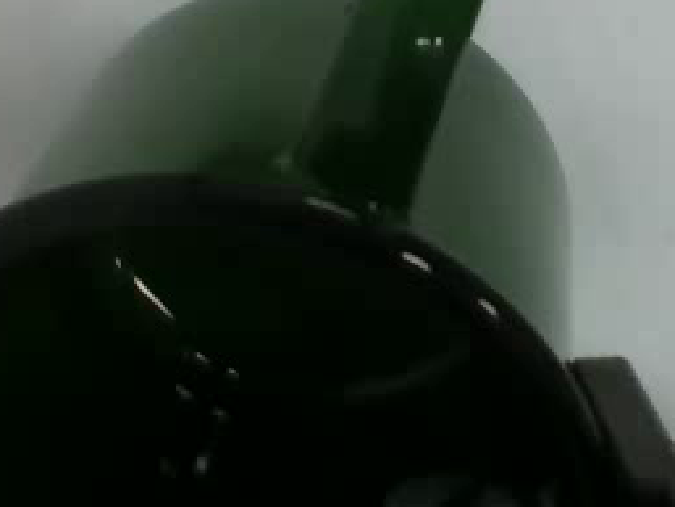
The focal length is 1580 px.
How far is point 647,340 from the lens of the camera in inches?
10.46

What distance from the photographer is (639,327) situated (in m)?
0.27

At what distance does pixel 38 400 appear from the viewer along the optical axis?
0.22m

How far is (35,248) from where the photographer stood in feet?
0.53

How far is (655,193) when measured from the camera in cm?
26.5

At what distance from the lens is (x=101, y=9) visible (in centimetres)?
27.9

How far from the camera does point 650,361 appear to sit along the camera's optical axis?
0.27 m

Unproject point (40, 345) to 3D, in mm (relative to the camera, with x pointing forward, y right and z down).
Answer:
(218, -41, 13)

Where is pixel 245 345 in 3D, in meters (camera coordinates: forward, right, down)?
(0.243, -0.014, 0.014)

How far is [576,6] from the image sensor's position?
267 mm

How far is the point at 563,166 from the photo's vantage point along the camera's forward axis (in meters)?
0.27
